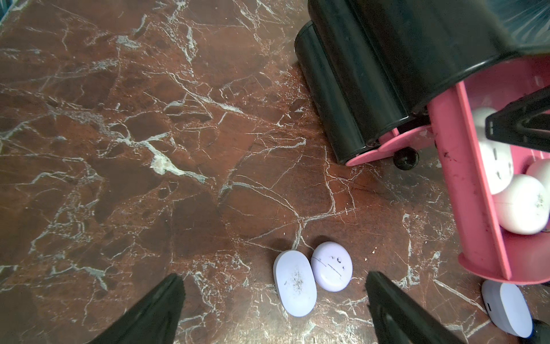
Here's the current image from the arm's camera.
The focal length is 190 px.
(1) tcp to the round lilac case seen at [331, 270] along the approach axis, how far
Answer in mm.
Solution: 84 mm
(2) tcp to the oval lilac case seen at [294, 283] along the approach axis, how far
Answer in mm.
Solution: 66 mm
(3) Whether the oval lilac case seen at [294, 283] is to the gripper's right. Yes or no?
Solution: Yes
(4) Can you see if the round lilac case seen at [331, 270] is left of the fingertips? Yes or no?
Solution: No
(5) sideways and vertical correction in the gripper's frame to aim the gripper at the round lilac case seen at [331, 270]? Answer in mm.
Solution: Right by 64 mm and down by 102 mm
